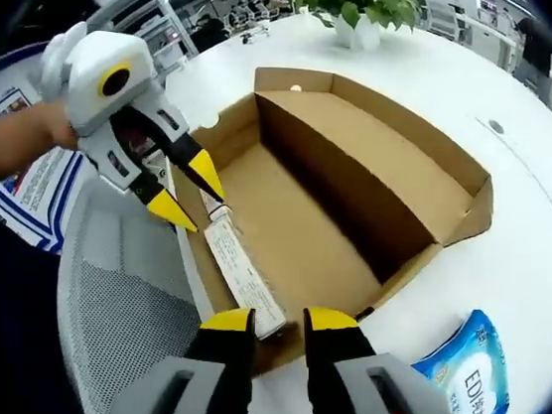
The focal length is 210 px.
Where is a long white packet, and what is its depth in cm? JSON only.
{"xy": [242, 280], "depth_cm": 16.5}
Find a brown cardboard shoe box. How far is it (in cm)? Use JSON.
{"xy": [376, 171], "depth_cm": 15.0}
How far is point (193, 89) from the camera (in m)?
0.639
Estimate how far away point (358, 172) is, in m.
0.163
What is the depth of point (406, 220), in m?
0.133
